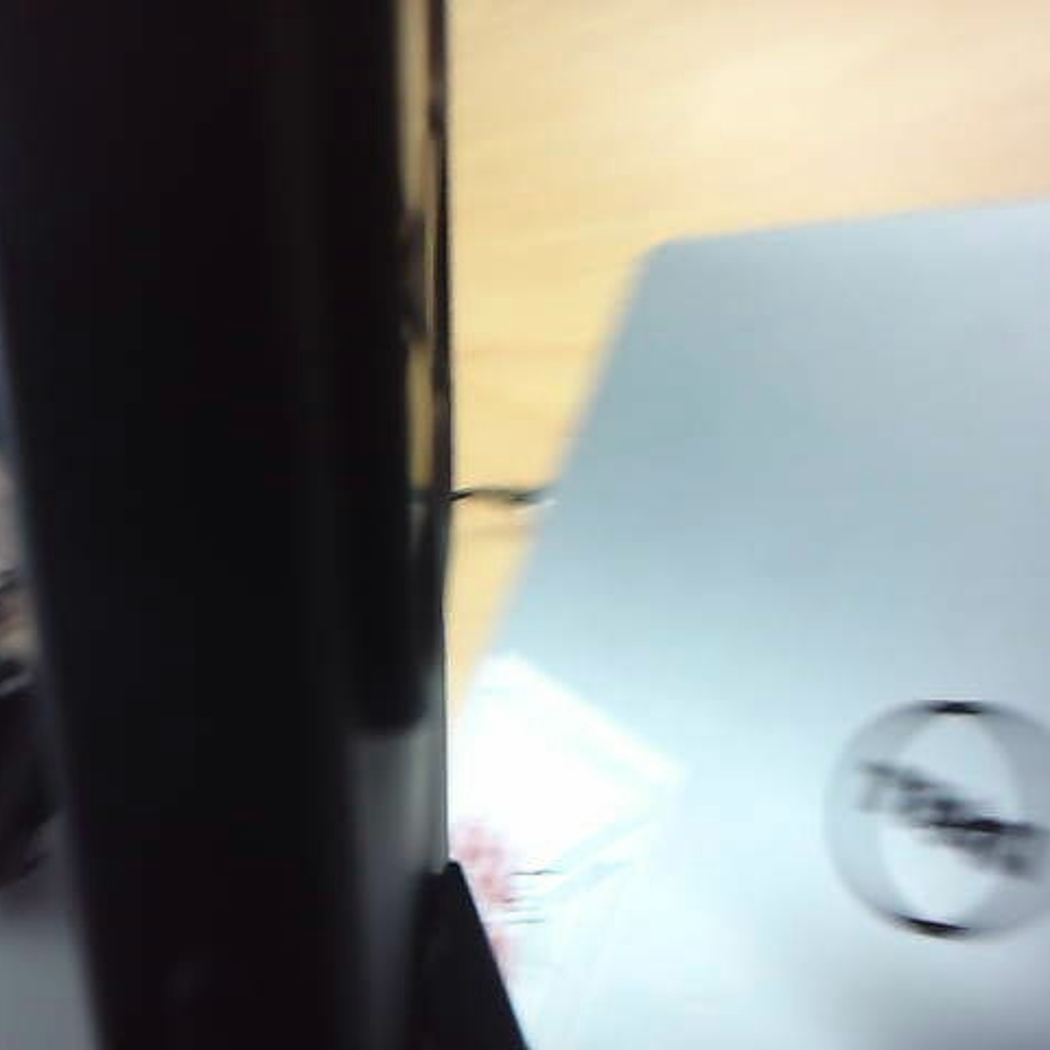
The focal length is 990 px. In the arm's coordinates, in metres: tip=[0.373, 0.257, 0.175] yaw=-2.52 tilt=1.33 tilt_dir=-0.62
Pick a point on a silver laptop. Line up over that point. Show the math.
Silver laptop: pixel (812, 760)
Going straight down, the gripper lands at: (1031, 1041)
Offset right in the picture ~ -0.028 m
Offset up in the picture ~ 0.053 m
Picture right, in the arm's axes = (cos(yaw), sin(yaw)) = (cos(-2.52), sin(-2.52)) = (-0.813, -0.582)
Picture up, in the arm's axes = (-sin(yaw), cos(yaw)) = (0.582, -0.813)
Move = offset right * picture right + offset up * picture up = -0.028 * (-0.813, -0.582) + 0.053 * (0.582, -0.813) = (0.054, -0.027) m
Target = tip + move = (0.373, 0.257) + (0.054, -0.027) = (0.427, 0.230) m
Length of the move = sqrt(0.054**2 + (-0.027)**2) = 0.060 m
Lined up before the move (within 0.02 m)? 0.060 >= 0.02, so no
